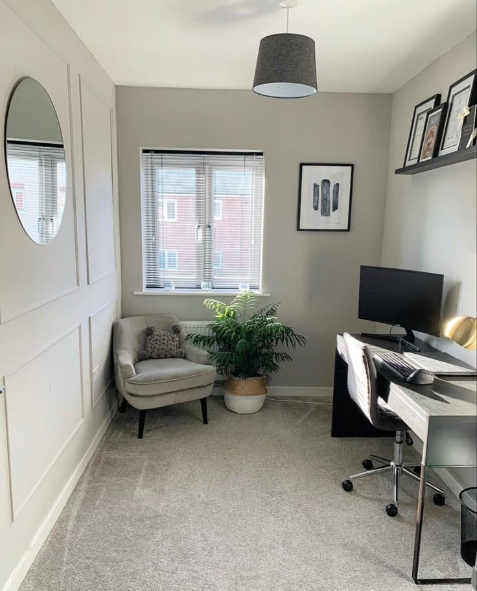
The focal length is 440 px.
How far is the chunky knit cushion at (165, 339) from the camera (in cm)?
317.0
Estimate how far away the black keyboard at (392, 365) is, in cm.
208.1
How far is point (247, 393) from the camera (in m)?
3.186
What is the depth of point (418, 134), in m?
2.312
